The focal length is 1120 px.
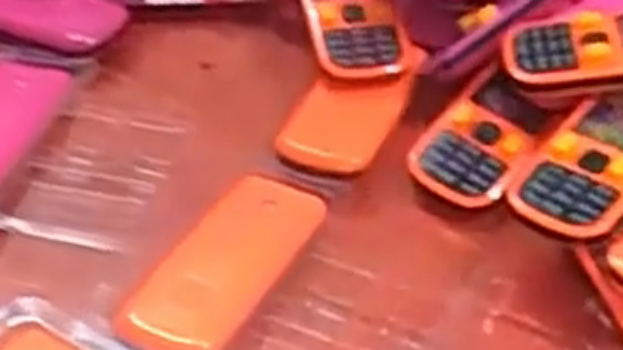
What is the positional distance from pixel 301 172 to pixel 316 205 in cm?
1.9

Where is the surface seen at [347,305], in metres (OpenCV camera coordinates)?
(0.014, 0.051, 0.438)

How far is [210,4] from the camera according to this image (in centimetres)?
57.4

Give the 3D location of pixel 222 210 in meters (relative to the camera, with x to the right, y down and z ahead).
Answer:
(-0.037, 0.015, 0.471)

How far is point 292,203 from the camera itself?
47.5cm

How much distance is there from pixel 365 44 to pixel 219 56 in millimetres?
87

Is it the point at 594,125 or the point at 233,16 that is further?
the point at 233,16

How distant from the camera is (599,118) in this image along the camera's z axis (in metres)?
0.458

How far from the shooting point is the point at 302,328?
429 millimetres

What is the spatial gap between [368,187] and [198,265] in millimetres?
86

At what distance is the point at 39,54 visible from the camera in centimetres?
54.5

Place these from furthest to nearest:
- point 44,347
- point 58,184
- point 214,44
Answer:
point 214,44 > point 58,184 > point 44,347

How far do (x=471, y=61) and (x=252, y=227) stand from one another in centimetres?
13.1

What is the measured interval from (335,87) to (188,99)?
7.9 centimetres

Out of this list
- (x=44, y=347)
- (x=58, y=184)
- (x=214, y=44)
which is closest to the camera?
(x=44, y=347)

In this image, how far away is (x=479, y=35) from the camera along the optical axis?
0.507m

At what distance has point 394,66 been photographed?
507 millimetres

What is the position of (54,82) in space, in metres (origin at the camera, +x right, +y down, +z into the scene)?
(-0.121, -0.044, 0.534)

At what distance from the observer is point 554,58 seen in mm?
461

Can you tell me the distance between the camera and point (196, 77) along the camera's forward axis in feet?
1.832

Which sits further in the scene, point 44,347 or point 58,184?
point 58,184

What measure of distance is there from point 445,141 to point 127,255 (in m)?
0.143
